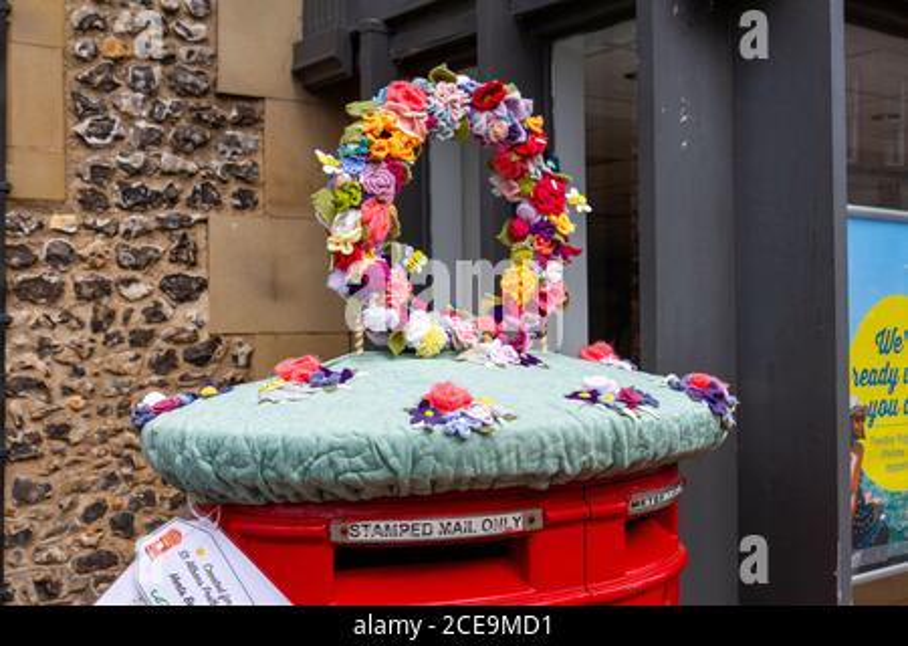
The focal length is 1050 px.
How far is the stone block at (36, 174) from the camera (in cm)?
434.6
